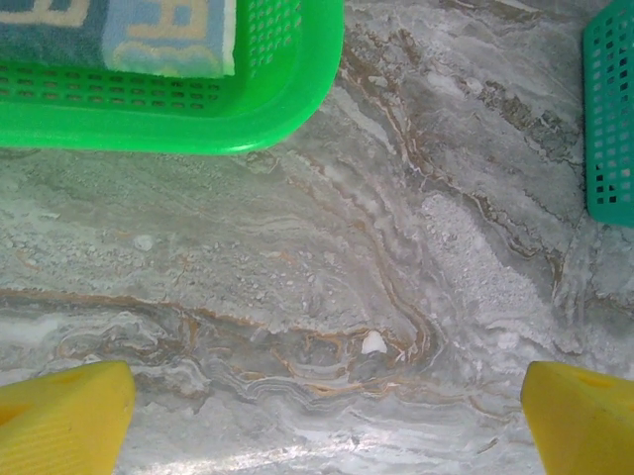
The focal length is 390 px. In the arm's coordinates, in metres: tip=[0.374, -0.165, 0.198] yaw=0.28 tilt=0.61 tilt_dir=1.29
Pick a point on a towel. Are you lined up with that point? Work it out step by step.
Towel: at (174, 39)
Spot straight below the gripper: (233, 305)
Gap right in the image ≈ -0.039 m
Gap up in the image ≈ 0.149 m
Image right, in the arm's axes = (cos(yaw), sin(yaw)) = (cos(0.28), sin(0.28)) = (0.961, 0.276)
Image up, in the arm's axes = (-sin(yaw), cos(yaw)) = (-0.276, 0.961)
Move = gap right × image right + gap up × image up = -0.039 × (0.961, 0.276) + 0.149 × (-0.276, 0.961) = (-0.079, 0.132) m
New position = tip + move = (0.374, -0.165) + (-0.079, 0.132) = (0.295, -0.033) m
Distance to move = √((-0.079)² + 0.132²) = 0.154 m
Lined up (within 0.02 m)? 0.154 ≥ 0.02, so no
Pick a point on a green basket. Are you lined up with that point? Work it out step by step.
Green basket: at (289, 40)
Spot straight below the gripper: (233, 305)
Gap right in the image ≈ 0.017 m
Gap up in the image ≈ 0.146 m
Image right, in the arm's axes = (cos(yaw), sin(yaw)) = (cos(0.28), sin(0.28)) = (0.961, 0.276)
Image up, in the arm's axes = (-sin(yaw), cos(yaw)) = (-0.276, 0.961)
Move = gap right × image right + gap up × image up = 0.017 × (0.961, 0.276) + 0.146 × (-0.276, 0.961) = (-0.024, 0.145) m
New position = tip + move = (0.374, -0.165) + (-0.024, 0.145) = (0.350, -0.020) m
Distance to move = √((-0.024)² + 0.145²) = 0.147 m
Lined up (within 0.02 m)? 0.147 ≥ 0.02, so no
